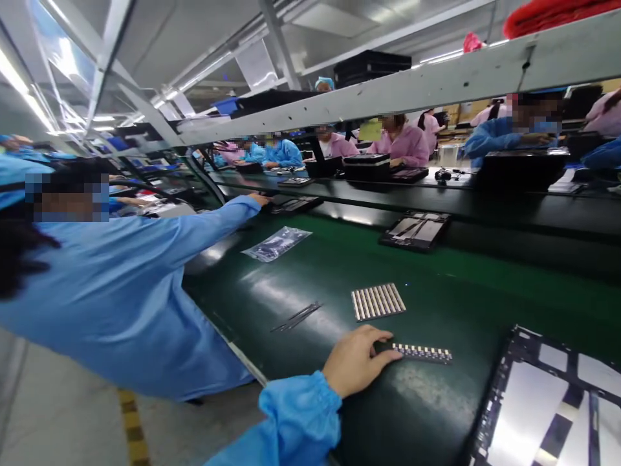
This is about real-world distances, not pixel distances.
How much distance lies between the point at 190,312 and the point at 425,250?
0.715m

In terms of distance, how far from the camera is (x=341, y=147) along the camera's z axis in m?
1.622

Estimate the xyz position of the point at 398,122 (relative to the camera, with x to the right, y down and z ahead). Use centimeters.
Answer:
(54.7, -93.0, 116.3)

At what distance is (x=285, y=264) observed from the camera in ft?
2.041

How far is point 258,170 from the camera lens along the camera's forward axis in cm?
219.4

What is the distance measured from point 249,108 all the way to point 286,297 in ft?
2.015

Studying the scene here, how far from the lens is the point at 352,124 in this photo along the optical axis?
1.519ft

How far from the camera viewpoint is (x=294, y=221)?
87.1 cm

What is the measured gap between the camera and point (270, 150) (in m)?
2.292

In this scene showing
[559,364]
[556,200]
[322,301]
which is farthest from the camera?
[556,200]

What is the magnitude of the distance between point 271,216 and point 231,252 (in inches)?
11.34

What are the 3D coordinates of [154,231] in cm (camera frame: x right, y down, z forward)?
(-38.3, -0.4, 63.5)

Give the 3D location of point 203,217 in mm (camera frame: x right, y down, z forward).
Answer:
(-314, -64, 726)

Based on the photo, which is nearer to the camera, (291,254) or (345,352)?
(345,352)

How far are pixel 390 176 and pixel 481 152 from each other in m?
0.461

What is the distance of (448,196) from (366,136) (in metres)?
0.557

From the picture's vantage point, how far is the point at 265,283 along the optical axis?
0.569 metres

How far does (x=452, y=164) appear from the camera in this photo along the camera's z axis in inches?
105.93

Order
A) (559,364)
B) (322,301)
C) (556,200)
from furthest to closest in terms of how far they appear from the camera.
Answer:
1. (556,200)
2. (322,301)
3. (559,364)

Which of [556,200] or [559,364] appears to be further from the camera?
[556,200]

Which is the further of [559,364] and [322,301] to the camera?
[322,301]

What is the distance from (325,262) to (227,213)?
449 mm

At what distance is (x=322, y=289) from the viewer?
48.0 cm
